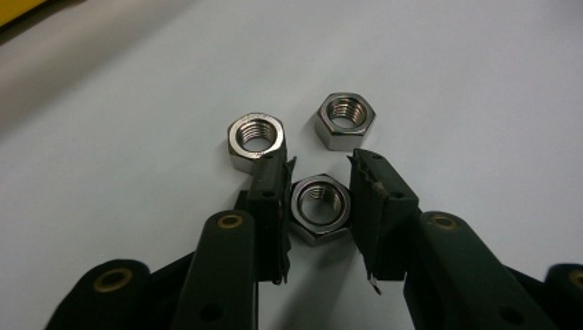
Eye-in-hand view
(1) From where this photo was taken, how far away is pixel [433, 193]? Answer in millimeters. A rough figure will do. Just the number.
Solution: 110
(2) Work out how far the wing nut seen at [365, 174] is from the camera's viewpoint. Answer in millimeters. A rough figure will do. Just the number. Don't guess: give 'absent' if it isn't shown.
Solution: absent
(3) Where in the image do you see a nut, and how far from the camera (in millimeters)? Don't guess: give 'absent' if it isn't shown.
Solution: [319, 208], 98 mm
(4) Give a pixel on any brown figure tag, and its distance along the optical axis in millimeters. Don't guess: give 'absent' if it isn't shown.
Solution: absent
